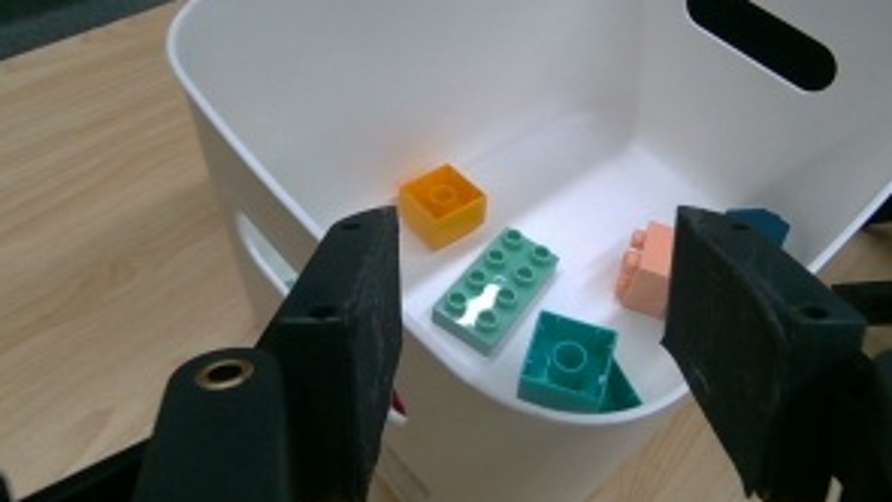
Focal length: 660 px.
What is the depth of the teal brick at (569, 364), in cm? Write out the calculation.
Actual size ≈ 3.5 cm
Endpoints: (527, 354), (612, 376)
Size in pixels = √((612 - 527)² + (376 - 354)²) = 88 px
Distance from the camera = focal length × actual size / size in pixels = 660 × 3.5 / 88 = 26.2 cm
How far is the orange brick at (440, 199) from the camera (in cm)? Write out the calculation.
Actual size ≈ 3.7 cm
Endpoints: (426, 171), (459, 236)
Size in pixels = √((459 - 426)² + (236 - 171)²) = 73 px
Distance from the camera = focal length × actual size / size in pixels = 660 × 3.7 / 73 = 33.5 cm
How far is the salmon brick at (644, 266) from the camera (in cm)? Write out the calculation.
Actual size ≈ 4.3 cm
Endpoints: (639, 310), (650, 220)
Size in pixels = √((650 - 639)² + (310 - 220)²) = 91 px
Distance from the camera = focal length × actual size / size in pixels = 660 × 4.3 / 91 = 31.2 cm
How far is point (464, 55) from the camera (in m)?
0.31
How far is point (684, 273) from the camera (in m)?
0.10
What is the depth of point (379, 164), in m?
0.32
